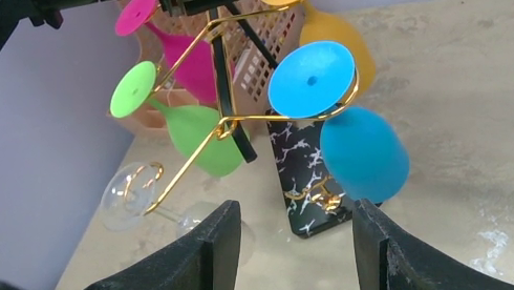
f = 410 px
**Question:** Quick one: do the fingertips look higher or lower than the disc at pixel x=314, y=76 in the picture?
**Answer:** Lower

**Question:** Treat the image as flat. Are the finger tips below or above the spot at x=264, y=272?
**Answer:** Above

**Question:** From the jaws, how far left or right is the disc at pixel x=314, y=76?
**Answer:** Right by 1.4 centimeters

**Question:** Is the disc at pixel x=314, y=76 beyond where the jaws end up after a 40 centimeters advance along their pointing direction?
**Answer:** No

